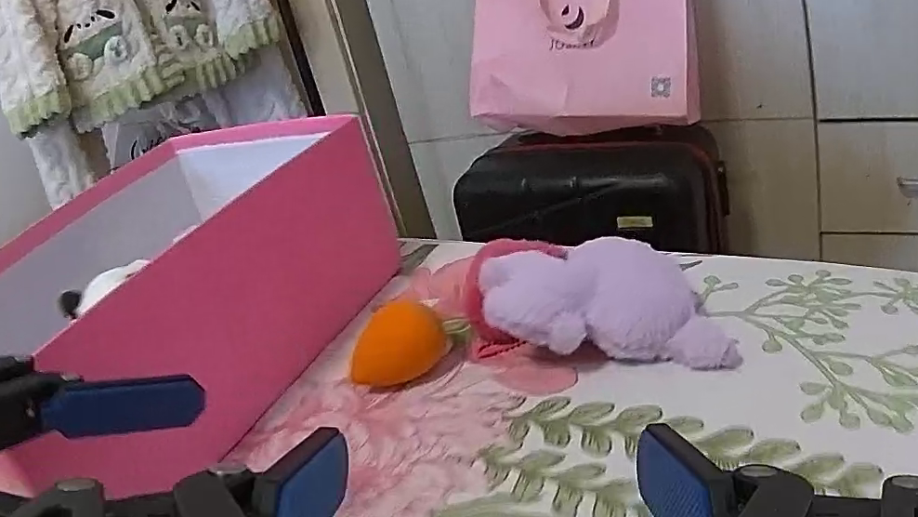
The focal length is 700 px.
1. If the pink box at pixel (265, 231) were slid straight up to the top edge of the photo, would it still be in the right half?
no
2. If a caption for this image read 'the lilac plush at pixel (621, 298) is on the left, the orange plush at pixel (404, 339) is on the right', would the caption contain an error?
yes
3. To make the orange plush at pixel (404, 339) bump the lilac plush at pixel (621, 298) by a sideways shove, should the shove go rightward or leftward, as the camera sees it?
rightward
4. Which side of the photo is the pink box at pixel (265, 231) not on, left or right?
right
